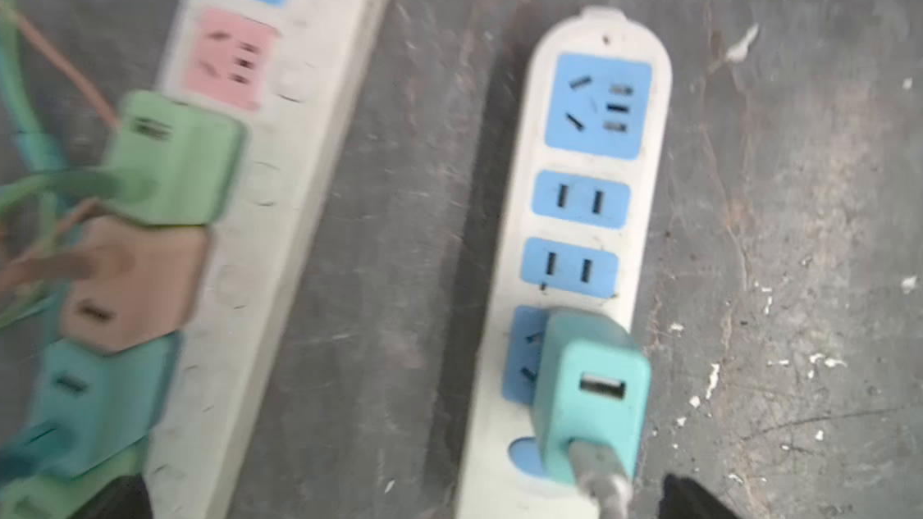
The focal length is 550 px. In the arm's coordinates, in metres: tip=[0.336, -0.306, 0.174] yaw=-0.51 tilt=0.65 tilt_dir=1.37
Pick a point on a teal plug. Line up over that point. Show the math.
Teal plug: pixel (590, 403)
Spot straight below the gripper: (472, 377)
Gap right in the image ≈ 0.038 m
Gap up in the image ≈ 0.002 m
Image right, in the arm's axes = (cos(yaw), sin(yaw)) = (cos(-0.51), sin(-0.51)) = (0.873, -0.488)
Image up, in the arm's axes = (-sin(yaw), cos(yaw)) = (0.488, 0.873)
Move = gap right × image right + gap up × image up = 0.038 × (0.873, -0.488) + 0.002 × (0.488, 0.873) = (0.034, -0.017) m
New position = tip + move = (0.336, -0.306) + (0.034, -0.017) = (0.370, -0.323) m
Distance to move = √(0.034² + (-0.017)²) = 0.038 m
Lined up already (within 0.02 m)? 0.038 ≥ 0.02, so no
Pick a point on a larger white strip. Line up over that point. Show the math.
Larger white strip: pixel (281, 198)
Spot straight below the gripper: (472, 377)
Gap right in the image ≈ -0.076 m
Gap up in the image ≈ 0.065 m
Image right, in the arm's axes = (cos(yaw), sin(yaw)) = (cos(-0.51), sin(-0.51)) = (0.873, -0.488)
Image up, in the arm's axes = (-sin(yaw), cos(yaw)) = (0.488, 0.873)
Move = gap right × image right + gap up × image up = -0.076 × (0.873, -0.488) + 0.065 × (0.488, 0.873) = (-0.035, 0.094) m
New position = tip + move = (0.336, -0.306) + (-0.035, 0.094) = (0.301, -0.212) m
Distance to move = √((-0.035)² + 0.094²) = 0.100 m
Lined up already (within 0.02 m)? 0.100 ≥ 0.02, so no
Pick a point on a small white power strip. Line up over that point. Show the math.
Small white power strip: pixel (561, 147)
Spot straight below the gripper: (472, 377)
Gap right in the image ≈ 0.036 m
Gap up in the image ≈ 0.079 m
Image right, in the arm's axes = (cos(yaw), sin(yaw)) = (cos(-0.51), sin(-0.51)) = (0.873, -0.488)
Image up, in the arm's axes = (-sin(yaw), cos(yaw)) = (0.488, 0.873)
Move = gap right × image right + gap up × image up = 0.036 × (0.873, -0.488) + 0.079 × (0.488, 0.873) = (0.070, 0.051) m
New position = tip + move = (0.336, -0.306) + (0.070, 0.051) = (0.406, -0.255) m
Distance to move = √(0.070² + 0.051²) = 0.087 m
Lined up already (within 0.02 m)? 0.087 ≥ 0.02, so no
